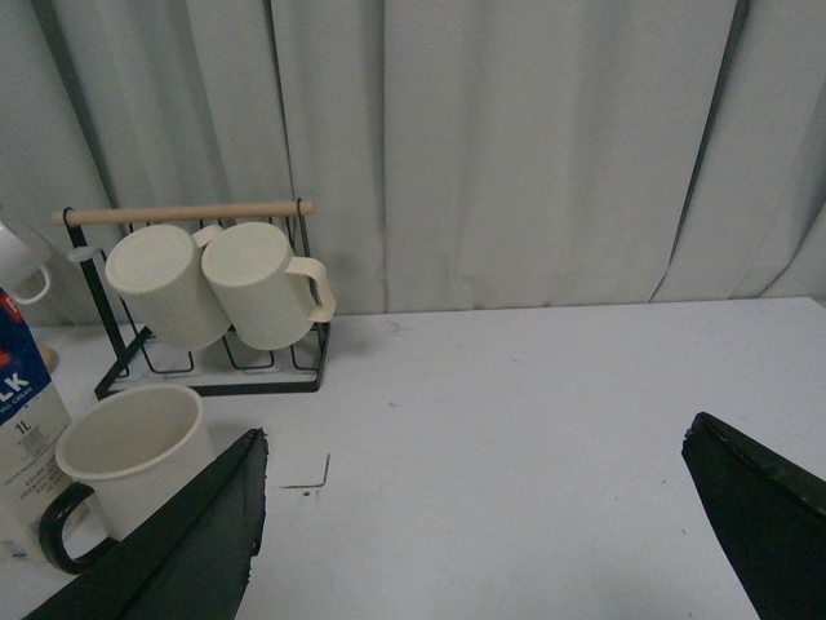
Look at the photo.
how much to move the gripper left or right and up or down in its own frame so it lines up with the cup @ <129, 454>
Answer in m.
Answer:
Left by 0.231 m, down by 0.224 m.
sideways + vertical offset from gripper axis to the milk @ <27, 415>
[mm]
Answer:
Left by 253 mm, down by 146 mm.
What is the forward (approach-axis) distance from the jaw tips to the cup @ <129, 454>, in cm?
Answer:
~21.6 cm.
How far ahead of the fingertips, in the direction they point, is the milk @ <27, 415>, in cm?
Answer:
~17.1 cm.
